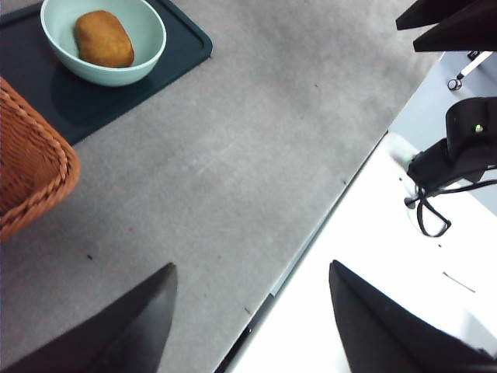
1. What is the Euclidean distance from the gripper fingertips to the orange-brown fruit at (x=105, y=37)? Round it.
14 inches
2. The brown wicker basket at (x=27, y=163), left or right of the fingertips, and how much? Round it.
left 8 inches
3. lateral/vertical alignment correction for the teal-green bowl at (x=148, y=58)
Round it.
left 5 inches and up 3 inches
4. In this picture, the glossy black tray at (x=179, y=47) is left of the gripper or right?
left
